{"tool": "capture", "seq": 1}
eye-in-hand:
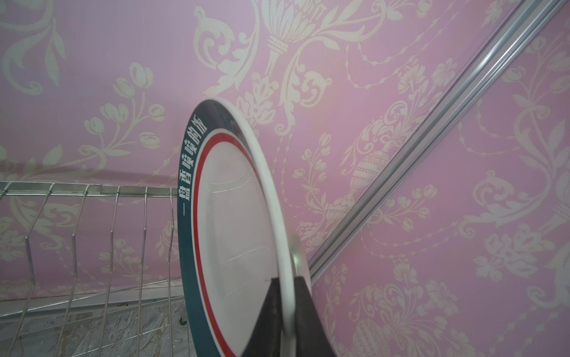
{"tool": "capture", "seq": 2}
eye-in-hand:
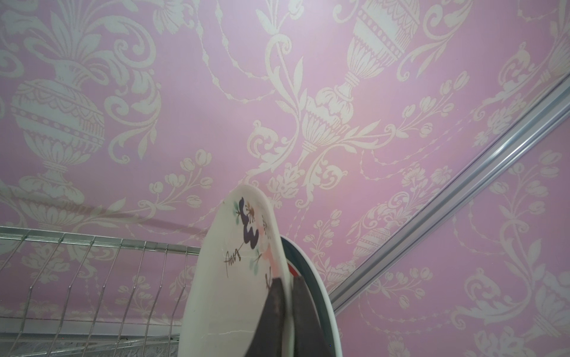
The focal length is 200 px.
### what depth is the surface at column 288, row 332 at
Estimated at 2.9 in.

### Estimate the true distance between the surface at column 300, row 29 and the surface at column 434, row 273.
They're about 19.0 in apart.

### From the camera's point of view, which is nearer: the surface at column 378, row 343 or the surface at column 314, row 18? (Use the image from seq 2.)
Pretty sure it's the surface at column 314, row 18.

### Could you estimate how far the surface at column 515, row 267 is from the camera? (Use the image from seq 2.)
It's about 12.7 in away.

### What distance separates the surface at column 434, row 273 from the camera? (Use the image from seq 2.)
Close to 16.1 in.

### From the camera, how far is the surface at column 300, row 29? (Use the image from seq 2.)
Depth: 9.0 in.

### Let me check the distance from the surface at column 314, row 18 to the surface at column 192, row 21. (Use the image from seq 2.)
Roughly 5.1 in.

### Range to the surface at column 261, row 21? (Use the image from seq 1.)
The surface at column 261, row 21 sits about 8.7 in away.

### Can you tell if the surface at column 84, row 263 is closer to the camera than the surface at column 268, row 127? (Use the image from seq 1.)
No.

